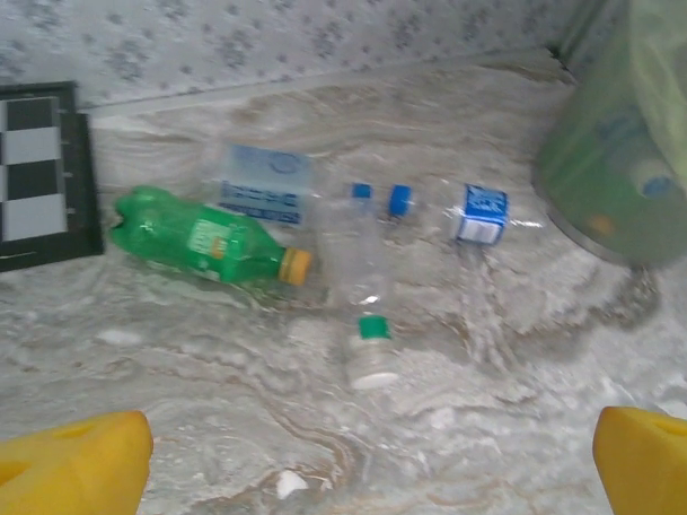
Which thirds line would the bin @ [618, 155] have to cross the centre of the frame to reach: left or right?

Left

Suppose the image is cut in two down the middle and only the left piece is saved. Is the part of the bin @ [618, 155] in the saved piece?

No

